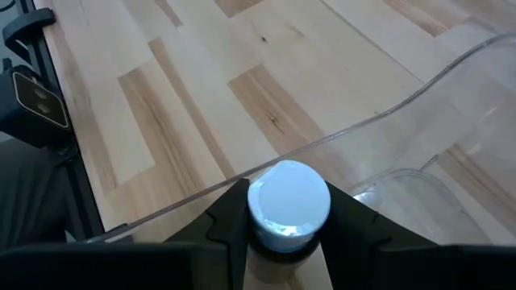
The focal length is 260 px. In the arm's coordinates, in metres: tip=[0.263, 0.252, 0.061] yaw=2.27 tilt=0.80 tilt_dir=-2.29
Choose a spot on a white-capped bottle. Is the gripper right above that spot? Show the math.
White-capped bottle: pixel (288, 200)
Spot straight below the gripper: (283, 190)
Gap right in the picture ~ 0.002 m
Gap up in the picture ~ -0.010 m
Picture right, in the arm's axes = (cos(yaw), sin(yaw)) = (cos(2.27), sin(2.27)) = (-0.644, 0.765)
Picture up, in the arm's axes = (-sin(yaw), cos(yaw)) = (-0.765, -0.644)
Move = gap right * picture right + gap up * picture up = 0.002 * (-0.644, 0.765) + (-0.010) * (-0.765, -0.644) = (0.006, 0.008) m
Goal = tip + move = (0.263, 0.252) + (0.006, 0.008) = (0.269, 0.260) m
Distance to move = sqrt(0.006**2 + 0.008**2) = 0.010 m
Lined up (within 0.02 m)? 0.010 < 0.02, so yes
